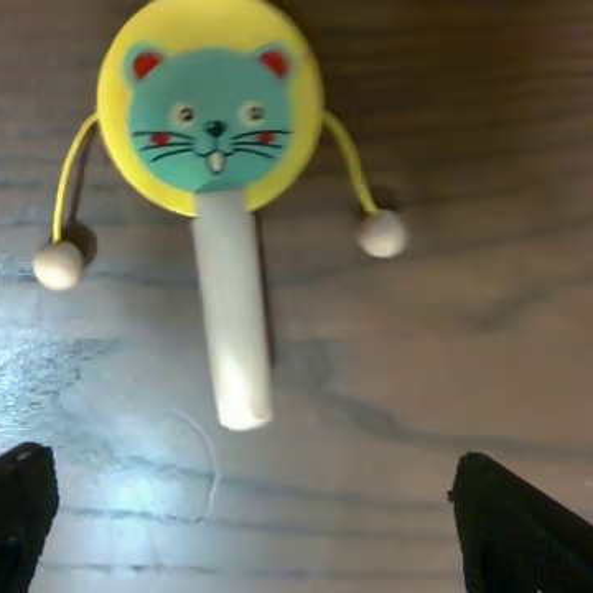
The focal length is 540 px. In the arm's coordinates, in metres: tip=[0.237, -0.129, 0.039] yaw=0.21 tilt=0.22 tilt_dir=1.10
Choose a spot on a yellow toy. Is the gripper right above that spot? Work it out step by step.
Yellow toy: pixel (213, 114)
Where the gripper would land: (227, 388)
Error right in the picture ~ -0.002 m
Error up in the picture ~ 0.066 m
Picture right, in the arm's axes = (cos(yaw), sin(yaw)) = (cos(0.21), sin(0.21)) = (0.978, 0.208)
Picture up, in the arm's axes = (-sin(yaw), cos(yaw)) = (-0.208, 0.978)
Move = error right * picture right + error up * picture up = -0.002 * (0.978, 0.208) + 0.066 * (-0.208, 0.978) = (-0.016, 0.064) m
Goal = tip + move = (0.237, -0.129) + (-0.016, 0.064) = (0.221, -0.065) m
Length of the move = sqrt((-0.016)**2 + 0.064**2) = 0.066 m
Lined up (within 0.02 m)? 0.066 >= 0.02, so no
